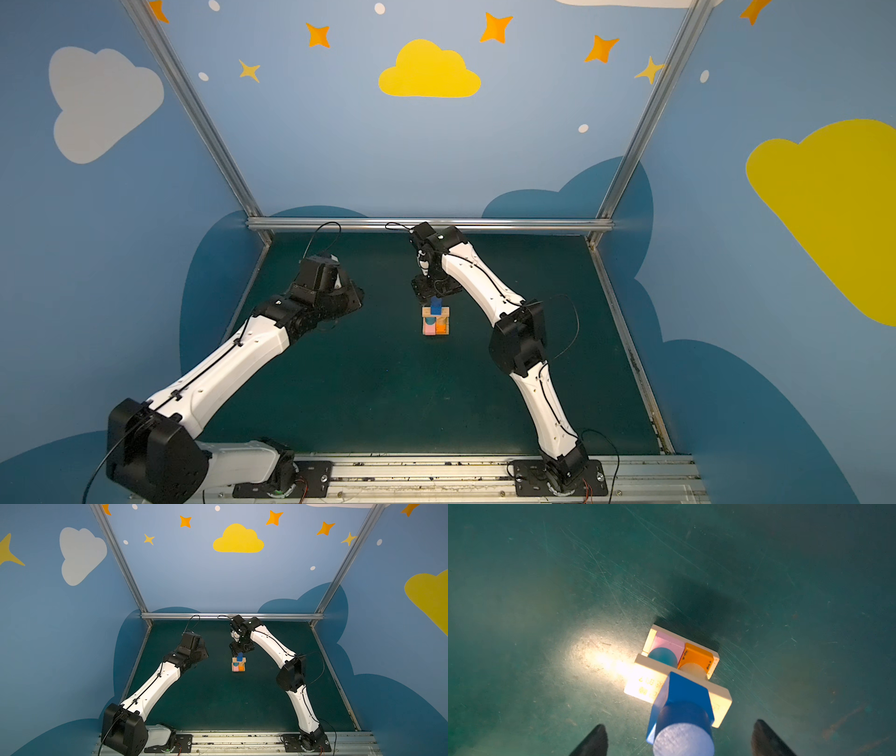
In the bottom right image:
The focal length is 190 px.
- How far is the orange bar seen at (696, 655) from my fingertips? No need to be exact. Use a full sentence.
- The orange bar seen at (696, 655) is located 9 cm from the end effector's fingertips.
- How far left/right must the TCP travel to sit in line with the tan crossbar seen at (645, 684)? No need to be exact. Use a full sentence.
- The left-right offset of the tan crossbar seen at (645, 684) with respect to the end effector is 2 cm left.
